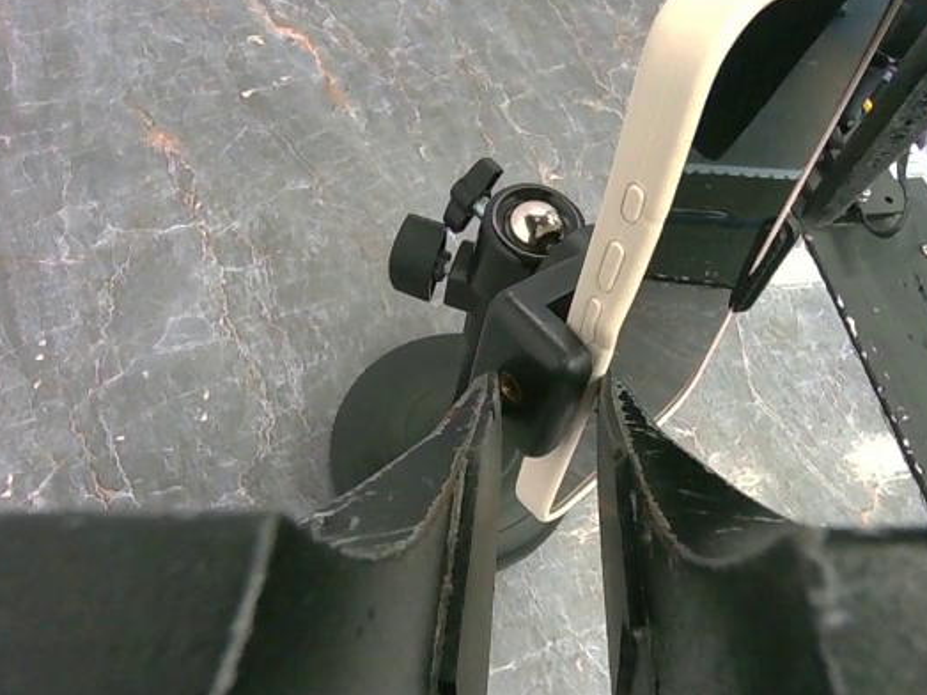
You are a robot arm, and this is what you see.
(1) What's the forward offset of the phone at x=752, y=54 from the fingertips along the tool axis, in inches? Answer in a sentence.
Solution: The remaining forward travel before the fingers are even with the phone at x=752, y=54 is 0.9 inches.
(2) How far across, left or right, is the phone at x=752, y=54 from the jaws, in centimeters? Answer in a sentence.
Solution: The side-to-side move that centers the gripper on the phone at x=752, y=54 is 3.3 centimeters to the right.
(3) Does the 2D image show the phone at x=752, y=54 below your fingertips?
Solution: No.
